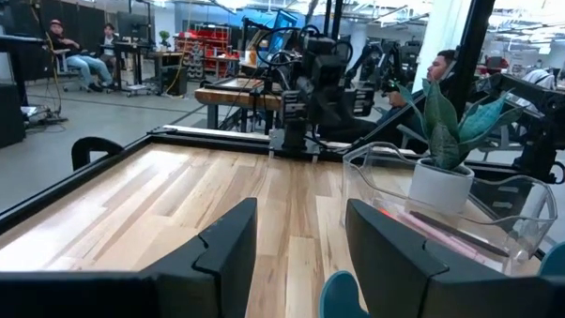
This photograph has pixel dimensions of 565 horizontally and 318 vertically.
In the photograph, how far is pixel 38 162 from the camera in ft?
9.087

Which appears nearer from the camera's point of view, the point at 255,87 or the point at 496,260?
the point at 496,260

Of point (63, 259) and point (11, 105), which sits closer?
point (63, 259)

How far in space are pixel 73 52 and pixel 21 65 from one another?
1119 mm

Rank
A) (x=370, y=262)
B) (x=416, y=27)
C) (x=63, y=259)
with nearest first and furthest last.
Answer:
(x=370, y=262) → (x=63, y=259) → (x=416, y=27)

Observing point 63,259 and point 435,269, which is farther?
point 63,259

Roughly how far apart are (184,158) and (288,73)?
304 millimetres

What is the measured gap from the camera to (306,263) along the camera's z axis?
1.263ft

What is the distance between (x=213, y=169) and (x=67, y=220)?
0.940 feet

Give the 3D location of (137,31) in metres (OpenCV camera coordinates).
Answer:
(-2.444, -2.152, 5.075)

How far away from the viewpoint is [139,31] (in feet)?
16.703

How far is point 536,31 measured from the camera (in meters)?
4.051

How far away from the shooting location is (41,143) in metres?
3.237

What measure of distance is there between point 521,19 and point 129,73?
6.084 meters

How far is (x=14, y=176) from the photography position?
247.0 cm

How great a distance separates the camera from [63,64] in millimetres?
4587

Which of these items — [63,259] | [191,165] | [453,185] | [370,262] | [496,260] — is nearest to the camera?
[370,262]

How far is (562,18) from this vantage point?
389.3cm

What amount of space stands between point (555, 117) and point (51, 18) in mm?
5551

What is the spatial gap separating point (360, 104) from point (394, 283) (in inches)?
20.49

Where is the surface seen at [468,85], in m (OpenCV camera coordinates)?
(0.421, -0.166, 0.689)

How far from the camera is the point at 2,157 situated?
2.805 m

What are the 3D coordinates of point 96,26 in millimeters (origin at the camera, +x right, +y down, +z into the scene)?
(-2989, -2124, 4810)
